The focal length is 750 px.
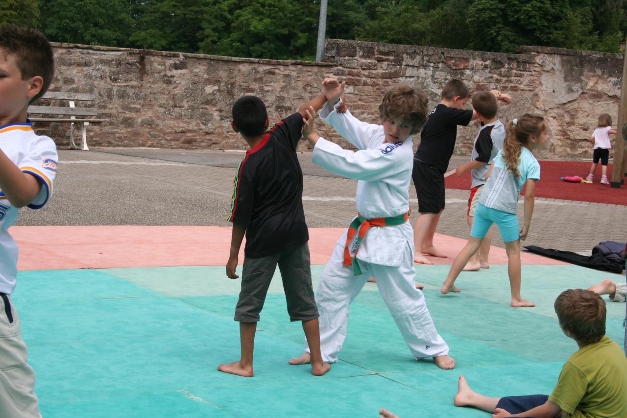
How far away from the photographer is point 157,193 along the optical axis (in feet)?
34.5

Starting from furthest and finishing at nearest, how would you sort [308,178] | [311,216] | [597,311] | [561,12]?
[561,12] → [308,178] → [311,216] → [597,311]

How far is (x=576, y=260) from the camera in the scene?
7941 mm

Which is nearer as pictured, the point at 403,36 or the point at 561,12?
the point at 561,12

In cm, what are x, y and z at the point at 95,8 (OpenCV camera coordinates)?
(-1326, -1220, 4562)

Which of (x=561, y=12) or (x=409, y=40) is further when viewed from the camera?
(x=409, y=40)

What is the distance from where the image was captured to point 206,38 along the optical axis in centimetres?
4219

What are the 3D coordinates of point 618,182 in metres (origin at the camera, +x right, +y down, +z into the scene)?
(6.39, -0.56, 15.70)

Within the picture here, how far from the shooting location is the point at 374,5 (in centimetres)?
4369

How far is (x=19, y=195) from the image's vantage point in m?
2.06

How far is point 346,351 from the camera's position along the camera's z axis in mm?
4371

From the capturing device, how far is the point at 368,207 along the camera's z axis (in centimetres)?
410

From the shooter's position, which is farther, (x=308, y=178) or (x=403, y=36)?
(x=403, y=36)

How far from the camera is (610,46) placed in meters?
30.6

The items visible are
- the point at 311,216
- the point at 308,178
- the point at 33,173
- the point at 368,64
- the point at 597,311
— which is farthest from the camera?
the point at 368,64

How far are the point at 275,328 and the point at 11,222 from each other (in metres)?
2.68

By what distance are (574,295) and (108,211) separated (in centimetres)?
674

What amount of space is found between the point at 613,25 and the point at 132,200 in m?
30.1

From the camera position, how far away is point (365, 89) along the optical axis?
1873cm

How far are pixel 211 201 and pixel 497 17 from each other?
1977 centimetres

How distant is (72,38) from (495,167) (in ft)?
149

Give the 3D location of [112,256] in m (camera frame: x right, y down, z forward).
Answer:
(-1.76, 0.41, 6.57)

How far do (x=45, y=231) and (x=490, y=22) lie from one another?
22.8 metres
